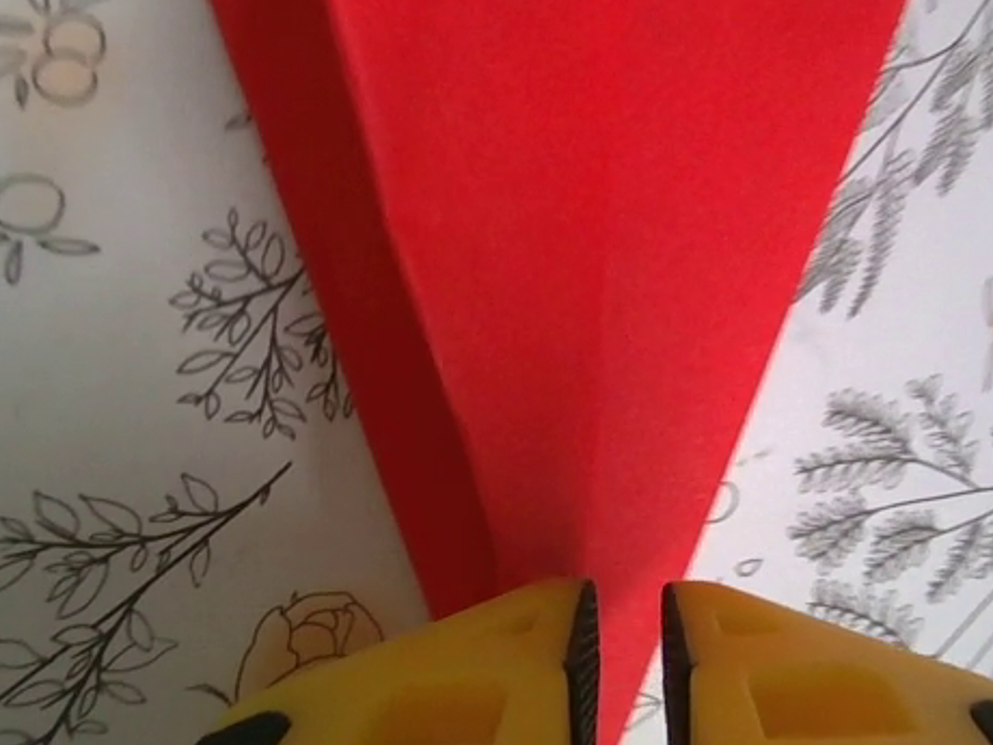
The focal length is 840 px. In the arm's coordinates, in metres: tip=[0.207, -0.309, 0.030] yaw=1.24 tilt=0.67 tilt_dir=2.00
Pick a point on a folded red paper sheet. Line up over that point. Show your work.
Folded red paper sheet: pixel (586, 180)
Spot straight below the gripper: (566, 576)
Offset right in the picture ≈ 0.002 m
Offset up in the picture ≈ 0.050 m
Picture right, in the arm's axes = (cos(yaw), sin(yaw)) = (cos(1.24), sin(1.24)) = (0.325, 0.946)
Picture up, in the arm's axes = (-sin(yaw), cos(yaw)) = (-0.946, 0.325)
Move = offset right * picture right + offset up * picture up = 0.002 * (0.325, 0.946) + 0.050 * (-0.946, 0.325) = (-0.047, 0.018) m
Target = tip + move = (0.207, -0.309) + (-0.047, 0.018) = (0.160, -0.291) m
Distance to move = sqrt((-0.047)^2 + 0.018^2) = 0.050 m
Lined up before moving (within 0.02 m)? 0.050 >= 0.02, so no
